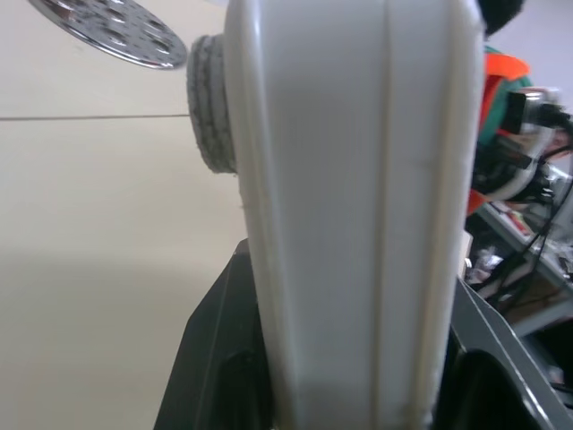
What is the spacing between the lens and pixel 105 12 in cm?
43.7

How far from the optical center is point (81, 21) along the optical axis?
400mm

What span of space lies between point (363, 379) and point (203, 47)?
0.203ft

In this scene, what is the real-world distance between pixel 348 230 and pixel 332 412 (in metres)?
0.031

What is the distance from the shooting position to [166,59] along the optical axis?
1.481 feet

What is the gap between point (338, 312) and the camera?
0.185ft

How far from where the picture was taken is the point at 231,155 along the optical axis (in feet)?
0.200

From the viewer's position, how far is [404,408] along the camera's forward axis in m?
0.060

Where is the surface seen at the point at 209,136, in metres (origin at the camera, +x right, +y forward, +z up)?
(-0.013, 0.060, 0.014)

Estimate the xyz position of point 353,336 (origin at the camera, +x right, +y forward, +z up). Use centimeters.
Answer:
(1.1, 5.7, -1.9)

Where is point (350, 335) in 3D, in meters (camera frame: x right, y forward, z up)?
(0.010, 0.057, -0.019)

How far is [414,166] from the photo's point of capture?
55 millimetres

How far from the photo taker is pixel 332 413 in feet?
0.195

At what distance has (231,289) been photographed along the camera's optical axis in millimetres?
69
